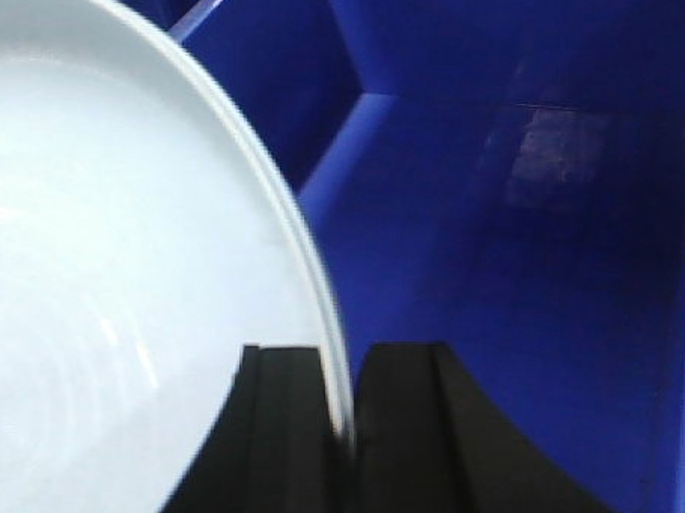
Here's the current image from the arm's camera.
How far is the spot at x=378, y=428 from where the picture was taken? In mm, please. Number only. 98
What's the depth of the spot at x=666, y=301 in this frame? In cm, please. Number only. 46.7
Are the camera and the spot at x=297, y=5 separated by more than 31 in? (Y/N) N.
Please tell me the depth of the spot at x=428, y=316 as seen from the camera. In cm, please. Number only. 49.7
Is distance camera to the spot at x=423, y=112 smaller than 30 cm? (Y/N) N.
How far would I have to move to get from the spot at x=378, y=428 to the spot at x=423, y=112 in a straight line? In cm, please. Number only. 57.8
